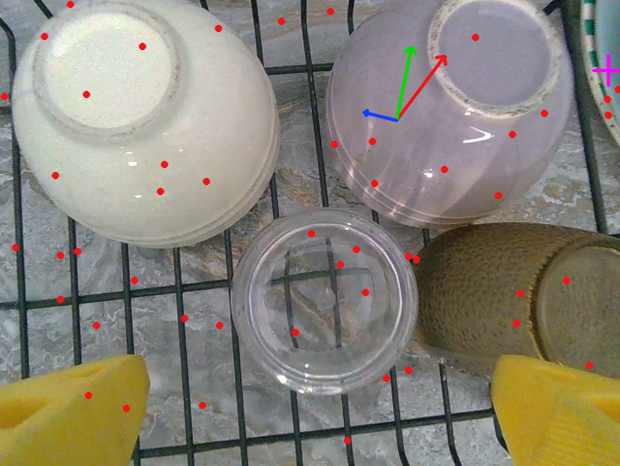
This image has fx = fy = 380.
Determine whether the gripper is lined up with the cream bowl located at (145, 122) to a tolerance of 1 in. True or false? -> false
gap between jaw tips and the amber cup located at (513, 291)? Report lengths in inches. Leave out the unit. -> 2.8
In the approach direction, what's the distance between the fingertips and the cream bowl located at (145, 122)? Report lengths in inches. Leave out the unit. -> 2.5
